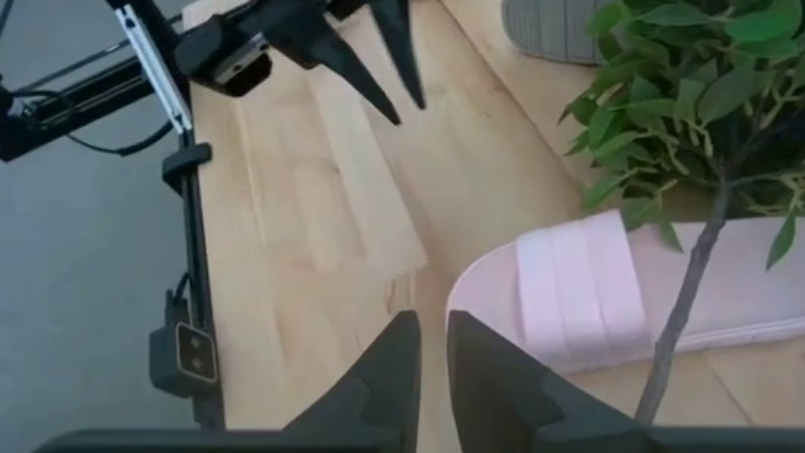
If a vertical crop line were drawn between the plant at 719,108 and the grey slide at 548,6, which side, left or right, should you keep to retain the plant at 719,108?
right

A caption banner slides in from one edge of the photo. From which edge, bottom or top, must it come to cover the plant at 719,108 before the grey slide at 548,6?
bottom

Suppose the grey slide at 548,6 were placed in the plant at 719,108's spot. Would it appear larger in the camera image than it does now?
yes

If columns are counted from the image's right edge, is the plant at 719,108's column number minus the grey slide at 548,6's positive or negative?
negative

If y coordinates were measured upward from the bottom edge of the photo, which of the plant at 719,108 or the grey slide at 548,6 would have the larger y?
the grey slide

